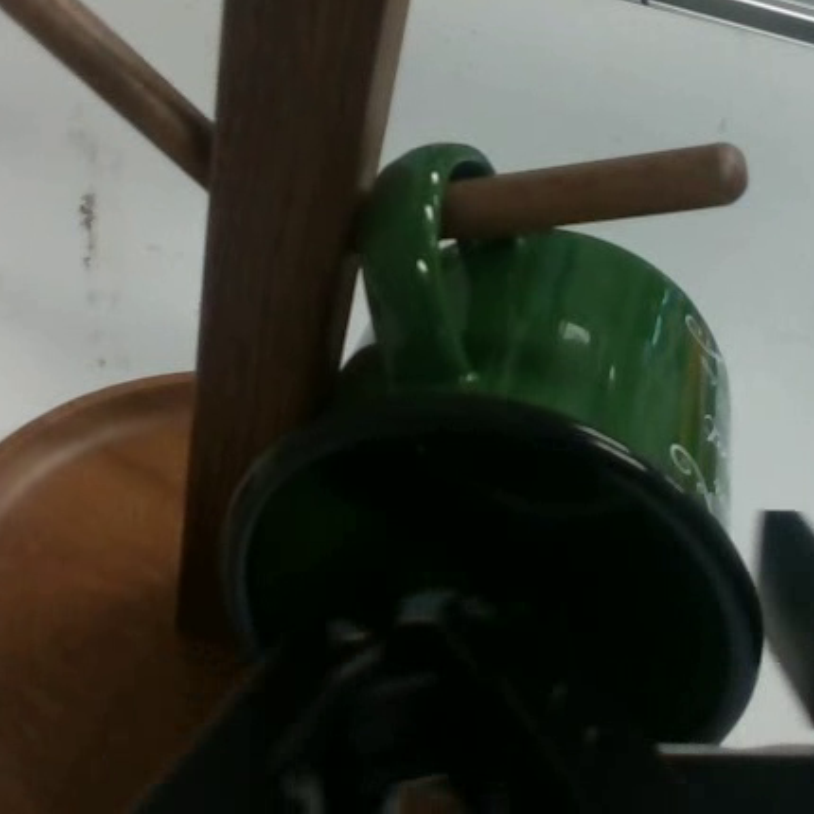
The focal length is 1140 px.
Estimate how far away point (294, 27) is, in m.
0.162
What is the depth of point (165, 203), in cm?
41.2
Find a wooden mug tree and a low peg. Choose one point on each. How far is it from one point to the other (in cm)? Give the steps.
Wooden mug tree: pixel (298, 190), depth: about 18.1 cm
Low peg: pixel (599, 190), depth: about 17.3 cm
Offset in the image plane: about 4.6 cm
Depth offset = 18.1 - 17.3 = 0.8 cm
Straight-line distance = sqrt(offset in the image plane^2 + depth offset^2) = sqrt(4.6^2 + 0.8^2) = 4.7 cm
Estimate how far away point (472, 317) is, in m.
0.194
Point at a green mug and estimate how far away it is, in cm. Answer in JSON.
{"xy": [599, 339], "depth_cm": 19.8}
